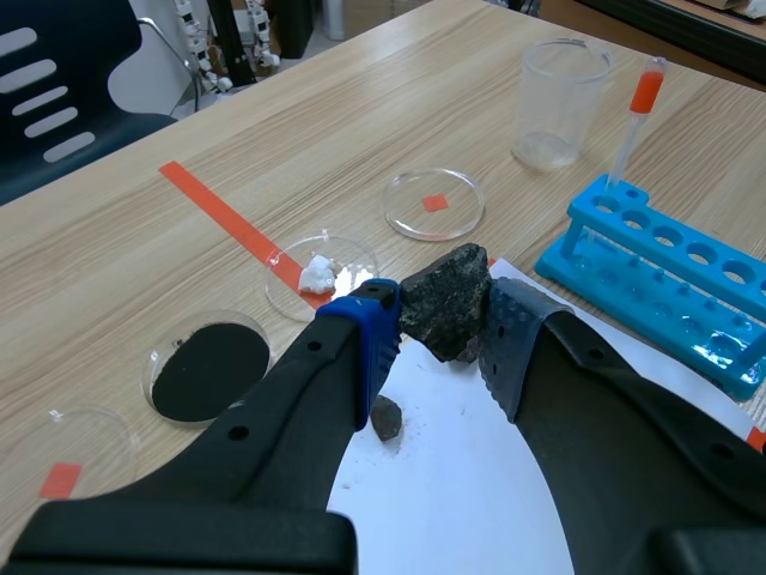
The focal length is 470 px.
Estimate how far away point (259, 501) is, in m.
0.067
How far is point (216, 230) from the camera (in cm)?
41.8
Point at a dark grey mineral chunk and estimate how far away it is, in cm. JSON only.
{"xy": [445, 294], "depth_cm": 12.8}
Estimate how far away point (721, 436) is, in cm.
7.2
